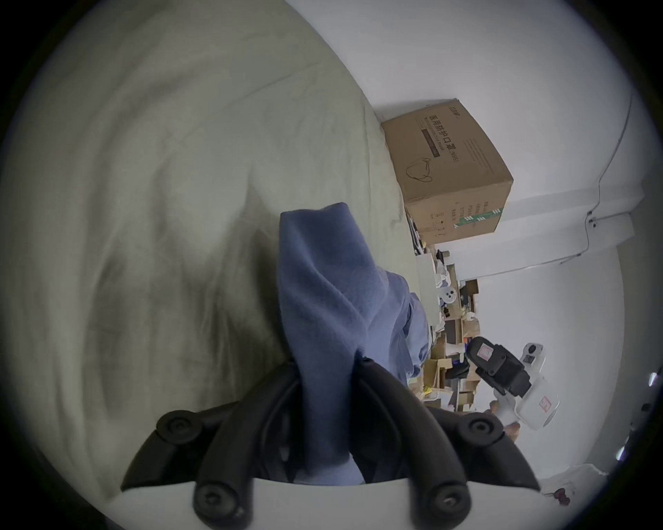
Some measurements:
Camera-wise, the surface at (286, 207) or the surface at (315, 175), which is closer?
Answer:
surface at (286, 207)
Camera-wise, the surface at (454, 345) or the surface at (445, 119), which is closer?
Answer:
surface at (445, 119)
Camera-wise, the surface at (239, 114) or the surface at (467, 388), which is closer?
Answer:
surface at (239, 114)
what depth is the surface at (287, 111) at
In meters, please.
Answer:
0.151
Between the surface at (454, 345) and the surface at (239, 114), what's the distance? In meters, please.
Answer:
2.144
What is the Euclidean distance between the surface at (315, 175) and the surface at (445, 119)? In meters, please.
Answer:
1.019
